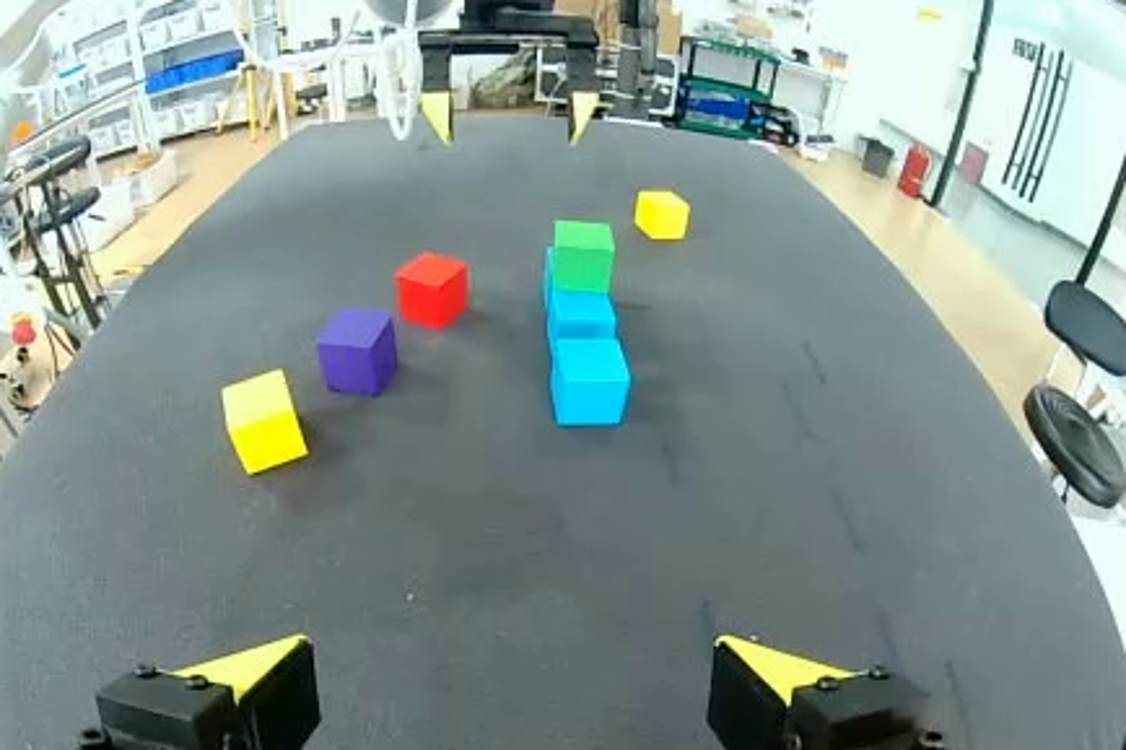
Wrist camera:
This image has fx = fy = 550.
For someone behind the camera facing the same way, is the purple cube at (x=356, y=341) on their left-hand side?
yes

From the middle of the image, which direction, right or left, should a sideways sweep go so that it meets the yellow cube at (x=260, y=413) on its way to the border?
left

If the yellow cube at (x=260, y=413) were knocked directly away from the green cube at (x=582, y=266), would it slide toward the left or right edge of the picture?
left

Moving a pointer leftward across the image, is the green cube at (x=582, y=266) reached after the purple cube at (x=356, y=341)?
no

